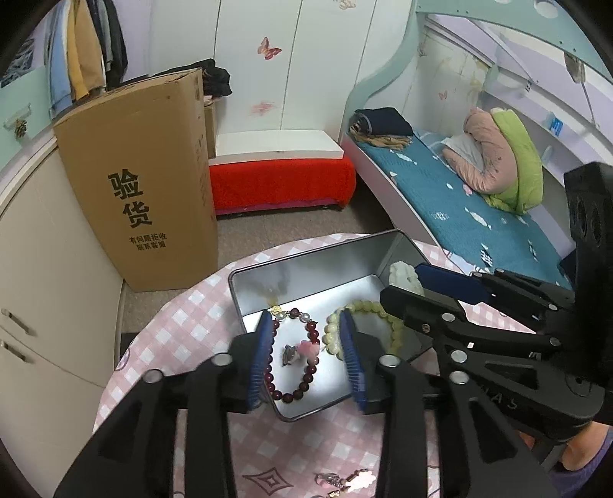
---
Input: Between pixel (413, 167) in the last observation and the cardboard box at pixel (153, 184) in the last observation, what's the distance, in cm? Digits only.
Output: 117.2
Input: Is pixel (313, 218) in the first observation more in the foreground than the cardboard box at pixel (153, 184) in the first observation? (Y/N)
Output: N
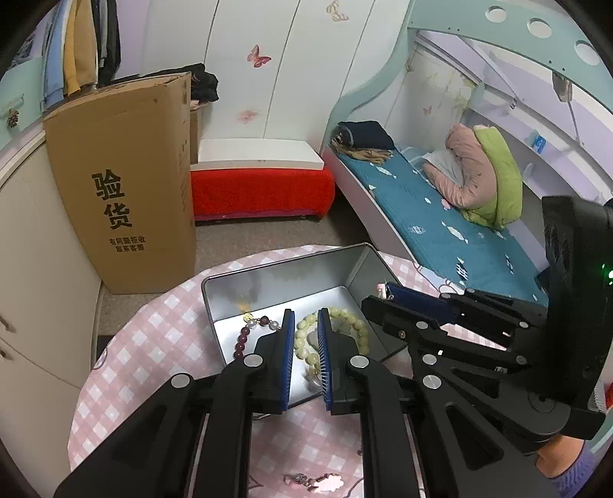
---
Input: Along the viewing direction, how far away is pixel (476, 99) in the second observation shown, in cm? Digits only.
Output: 126.8
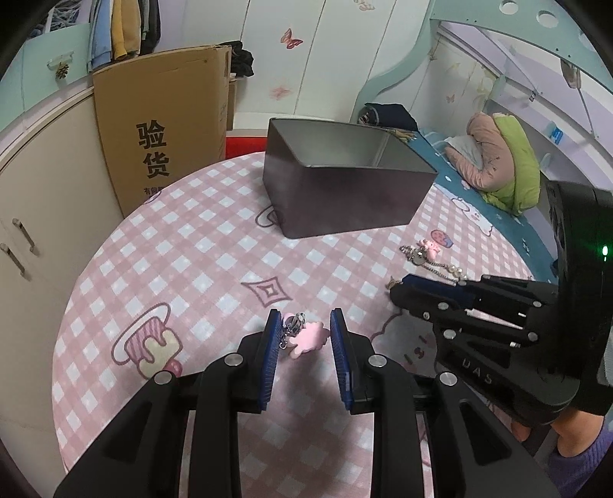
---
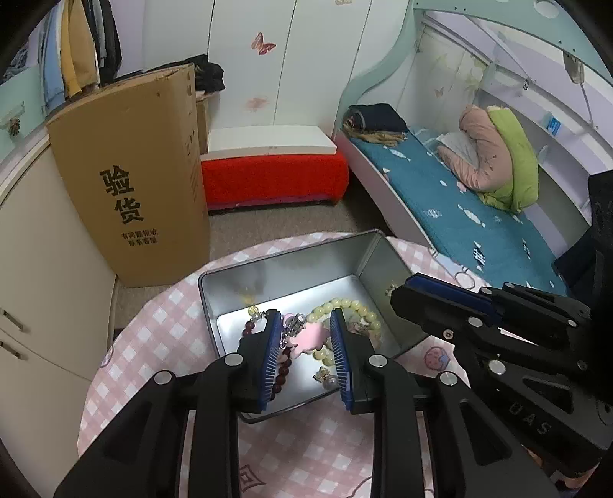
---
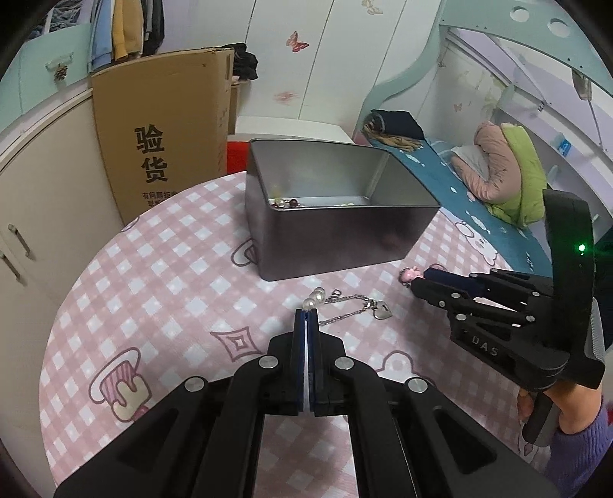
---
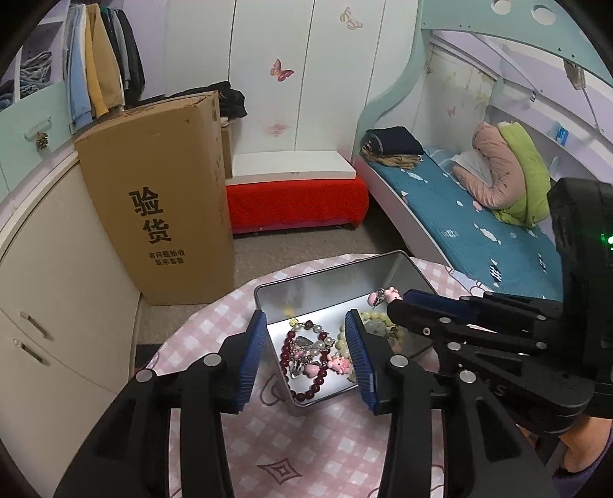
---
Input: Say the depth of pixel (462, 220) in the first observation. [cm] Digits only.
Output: 86.7
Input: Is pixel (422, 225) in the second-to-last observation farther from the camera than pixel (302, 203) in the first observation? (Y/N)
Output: N
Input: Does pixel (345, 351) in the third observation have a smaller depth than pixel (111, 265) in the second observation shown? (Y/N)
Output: Y
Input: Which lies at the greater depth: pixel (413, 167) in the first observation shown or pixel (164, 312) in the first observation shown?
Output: pixel (413, 167) in the first observation shown
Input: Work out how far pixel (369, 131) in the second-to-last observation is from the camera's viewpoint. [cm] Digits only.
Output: 125.3
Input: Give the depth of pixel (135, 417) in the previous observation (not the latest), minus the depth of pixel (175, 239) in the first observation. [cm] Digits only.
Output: -66.8
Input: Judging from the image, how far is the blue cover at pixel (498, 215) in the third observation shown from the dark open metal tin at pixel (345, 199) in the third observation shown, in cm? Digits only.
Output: 141.3
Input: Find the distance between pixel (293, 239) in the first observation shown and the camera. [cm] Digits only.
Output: 124.7
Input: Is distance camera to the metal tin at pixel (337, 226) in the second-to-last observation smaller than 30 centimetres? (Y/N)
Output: Y
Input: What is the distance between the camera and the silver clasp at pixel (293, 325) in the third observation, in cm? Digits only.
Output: 13.0
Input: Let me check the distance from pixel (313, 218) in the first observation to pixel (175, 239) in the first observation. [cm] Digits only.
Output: 81.2
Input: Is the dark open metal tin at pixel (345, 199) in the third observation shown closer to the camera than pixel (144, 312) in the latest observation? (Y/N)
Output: Y
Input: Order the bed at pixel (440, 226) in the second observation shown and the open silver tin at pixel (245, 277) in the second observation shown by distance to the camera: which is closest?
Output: open silver tin
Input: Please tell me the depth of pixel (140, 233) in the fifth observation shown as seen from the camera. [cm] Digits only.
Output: 17.4
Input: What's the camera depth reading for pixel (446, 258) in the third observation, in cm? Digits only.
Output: 22.3
